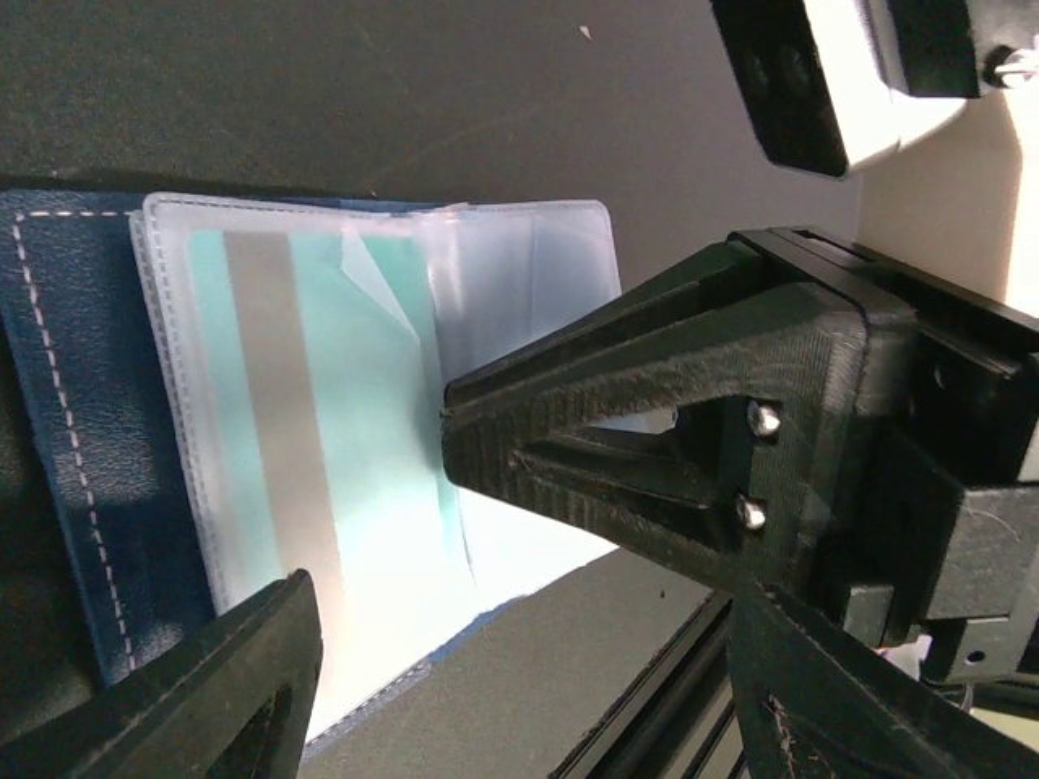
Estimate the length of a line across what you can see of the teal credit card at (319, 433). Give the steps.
Real size ≈ 8.9 cm
Edges: (290, 235), (359, 702)
Apparent size = sqrt((359 - 290)^2 + (702 - 235)^2) = 472 px
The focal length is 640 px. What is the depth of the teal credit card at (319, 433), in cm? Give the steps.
Depth = focal length * real size / apparent size = 640 * 8.9 / 472 = 12.1 cm
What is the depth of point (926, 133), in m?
0.100
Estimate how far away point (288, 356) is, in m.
0.114
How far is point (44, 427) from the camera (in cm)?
9.1
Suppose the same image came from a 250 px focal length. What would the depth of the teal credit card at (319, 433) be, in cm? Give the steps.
Depth = focal length * real size / apparent size = 250 * 8.9 / 472 = 4.7 cm
